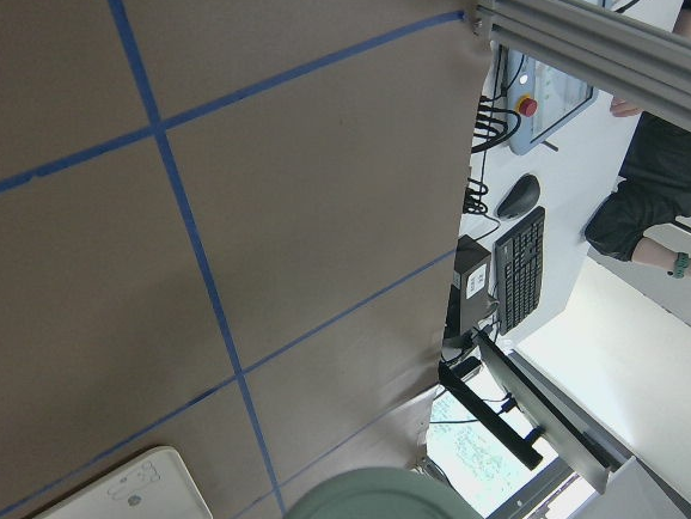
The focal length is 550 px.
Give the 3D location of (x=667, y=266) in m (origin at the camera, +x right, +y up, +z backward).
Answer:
(0.807, -0.016, -1.398)

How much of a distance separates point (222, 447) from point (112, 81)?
0.592 metres

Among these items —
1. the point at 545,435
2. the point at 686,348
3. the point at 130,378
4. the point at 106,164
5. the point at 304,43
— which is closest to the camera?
the point at 106,164

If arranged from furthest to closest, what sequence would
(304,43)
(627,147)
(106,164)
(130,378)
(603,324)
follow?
(603,324)
(627,147)
(130,378)
(304,43)
(106,164)

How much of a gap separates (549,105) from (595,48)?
478mm

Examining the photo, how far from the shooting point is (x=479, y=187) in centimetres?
95.1

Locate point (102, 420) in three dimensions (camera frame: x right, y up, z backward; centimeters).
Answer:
(-28.2, -18.7, -64.2)

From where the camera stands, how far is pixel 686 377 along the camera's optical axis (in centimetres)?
226.1

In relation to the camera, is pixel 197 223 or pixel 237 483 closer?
pixel 197 223

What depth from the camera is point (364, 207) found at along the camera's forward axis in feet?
2.282

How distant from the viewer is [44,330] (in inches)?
20.47

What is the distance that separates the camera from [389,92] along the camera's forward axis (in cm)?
60.4

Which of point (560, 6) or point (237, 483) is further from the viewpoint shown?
point (237, 483)

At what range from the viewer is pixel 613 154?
1.312 meters

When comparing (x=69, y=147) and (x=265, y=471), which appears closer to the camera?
(x=69, y=147)

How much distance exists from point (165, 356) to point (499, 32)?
0.518 metres

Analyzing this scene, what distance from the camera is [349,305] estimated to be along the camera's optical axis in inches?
32.00

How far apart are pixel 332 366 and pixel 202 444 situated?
22.7 centimetres

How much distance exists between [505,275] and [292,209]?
2.686 ft

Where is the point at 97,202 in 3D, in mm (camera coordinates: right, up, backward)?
(-213, 49, -474)

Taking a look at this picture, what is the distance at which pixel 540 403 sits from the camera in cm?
102.2

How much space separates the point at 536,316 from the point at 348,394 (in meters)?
0.891

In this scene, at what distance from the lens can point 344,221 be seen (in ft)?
2.260
